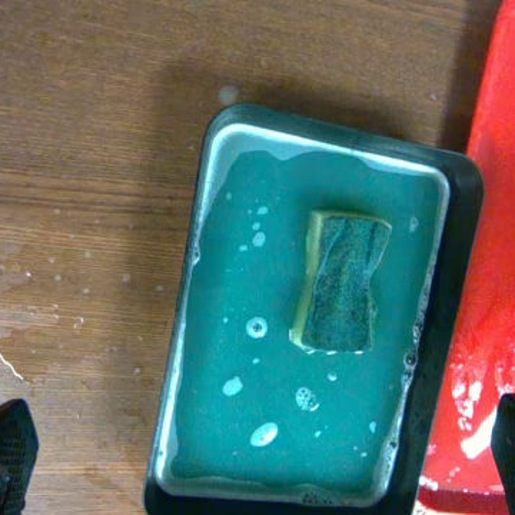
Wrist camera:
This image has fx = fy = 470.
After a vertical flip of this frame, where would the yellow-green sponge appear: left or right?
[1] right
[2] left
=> 1
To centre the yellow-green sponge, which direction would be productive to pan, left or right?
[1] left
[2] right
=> 2
